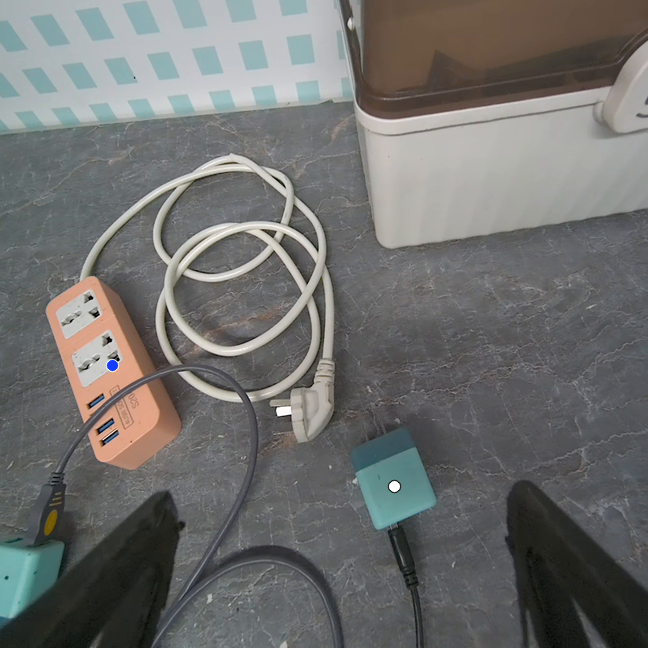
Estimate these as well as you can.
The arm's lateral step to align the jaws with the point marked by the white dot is 35 mm to the right.
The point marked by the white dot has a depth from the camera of 223 mm.
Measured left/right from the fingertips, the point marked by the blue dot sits 176 mm to the left.
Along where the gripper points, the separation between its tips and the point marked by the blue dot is 172 mm.
